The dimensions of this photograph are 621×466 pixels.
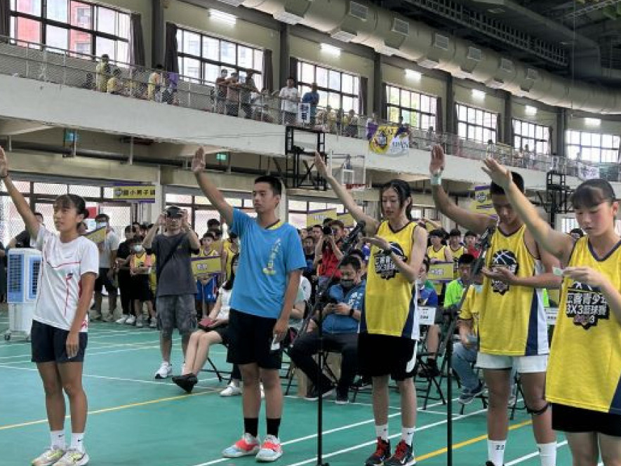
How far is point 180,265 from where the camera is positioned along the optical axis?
32.1 ft

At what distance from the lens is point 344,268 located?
8744 millimetres

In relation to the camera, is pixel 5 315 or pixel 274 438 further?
pixel 5 315

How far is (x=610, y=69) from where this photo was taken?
37.1 m

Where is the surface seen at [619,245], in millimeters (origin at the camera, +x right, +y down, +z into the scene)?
(1353, 54, 3765)

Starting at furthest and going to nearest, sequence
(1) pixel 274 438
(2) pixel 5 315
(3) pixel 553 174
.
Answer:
1. (3) pixel 553 174
2. (2) pixel 5 315
3. (1) pixel 274 438

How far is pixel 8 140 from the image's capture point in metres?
19.2

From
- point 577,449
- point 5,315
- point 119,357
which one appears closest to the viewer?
point 577,449

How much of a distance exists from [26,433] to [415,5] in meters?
22.3

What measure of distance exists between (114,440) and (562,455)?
346 cm

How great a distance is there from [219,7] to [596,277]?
22069 millimetres

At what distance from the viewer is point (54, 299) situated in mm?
5938

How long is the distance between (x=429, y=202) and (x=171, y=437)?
2462 cm

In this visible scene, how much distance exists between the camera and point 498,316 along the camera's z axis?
5.24 m

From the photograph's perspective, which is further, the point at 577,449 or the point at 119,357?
the point at 119,357

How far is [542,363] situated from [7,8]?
17215 millimetres

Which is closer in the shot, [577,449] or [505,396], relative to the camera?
[577,449]

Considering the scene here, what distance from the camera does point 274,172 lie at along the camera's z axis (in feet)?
80.8

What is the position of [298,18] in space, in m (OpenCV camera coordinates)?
(-0.31, -5.65, 23.03)

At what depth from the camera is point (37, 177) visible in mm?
20067

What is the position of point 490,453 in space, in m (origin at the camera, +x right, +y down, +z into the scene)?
(1.13, 1.38, 5.44)

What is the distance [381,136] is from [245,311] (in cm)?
1720

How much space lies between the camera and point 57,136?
2017cm
